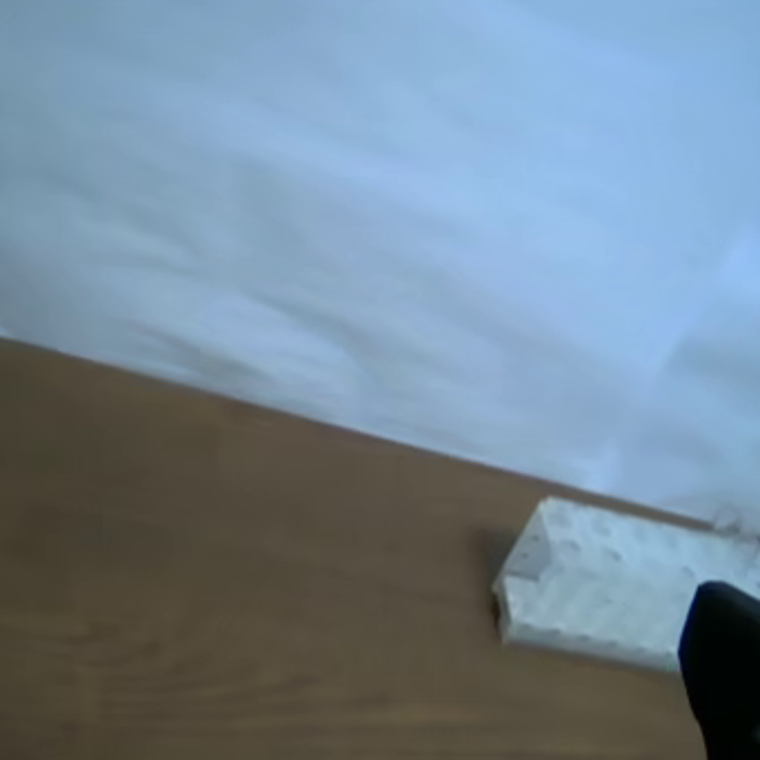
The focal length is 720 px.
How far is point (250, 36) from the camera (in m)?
0.506
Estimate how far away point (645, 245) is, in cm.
56.1
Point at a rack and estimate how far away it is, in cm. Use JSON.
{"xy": [634, 587], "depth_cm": 48.1}
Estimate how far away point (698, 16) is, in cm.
48.1
